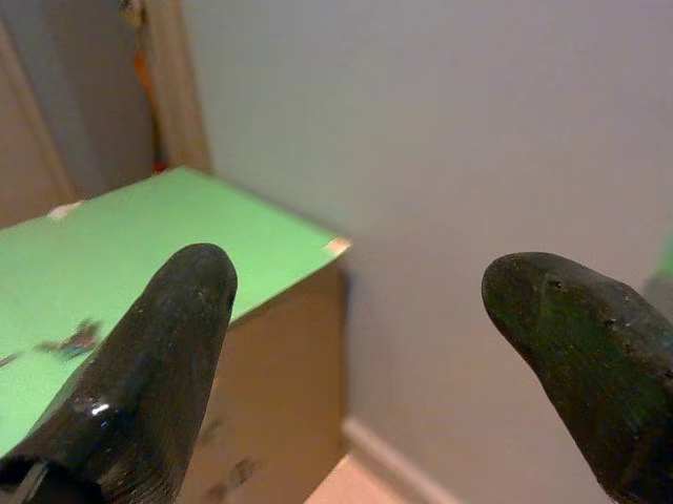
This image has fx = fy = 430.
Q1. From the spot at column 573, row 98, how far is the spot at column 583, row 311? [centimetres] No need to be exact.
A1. approx 32 cm

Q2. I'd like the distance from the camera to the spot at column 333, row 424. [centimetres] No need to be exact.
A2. It's 81 cm away.

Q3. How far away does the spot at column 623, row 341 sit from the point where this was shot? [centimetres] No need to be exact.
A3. 6 cm.

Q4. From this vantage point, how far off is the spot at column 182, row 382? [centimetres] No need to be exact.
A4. Depth: 7 cm.

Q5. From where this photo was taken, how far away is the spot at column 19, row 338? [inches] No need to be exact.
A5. 17 in.

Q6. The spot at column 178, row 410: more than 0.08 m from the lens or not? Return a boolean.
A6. False

